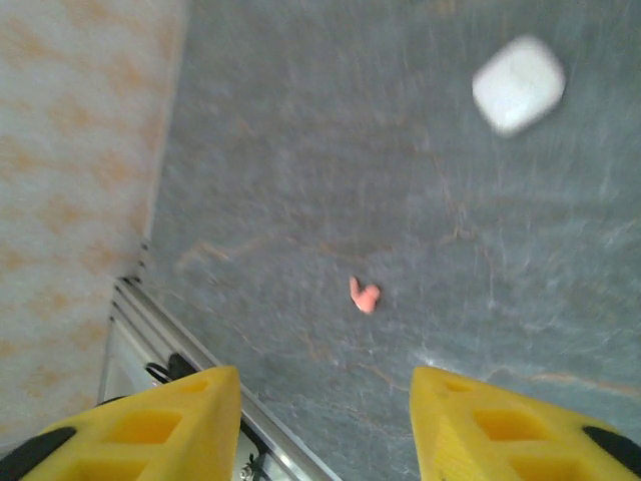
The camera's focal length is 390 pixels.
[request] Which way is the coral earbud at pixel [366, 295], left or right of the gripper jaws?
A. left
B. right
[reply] B
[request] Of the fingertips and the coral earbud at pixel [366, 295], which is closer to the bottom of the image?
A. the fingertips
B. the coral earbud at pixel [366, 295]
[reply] A
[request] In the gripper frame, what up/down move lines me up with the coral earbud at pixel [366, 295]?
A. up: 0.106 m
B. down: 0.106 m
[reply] B
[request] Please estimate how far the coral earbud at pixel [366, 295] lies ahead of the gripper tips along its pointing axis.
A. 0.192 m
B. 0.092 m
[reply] A
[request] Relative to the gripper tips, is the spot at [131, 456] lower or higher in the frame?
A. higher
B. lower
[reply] B
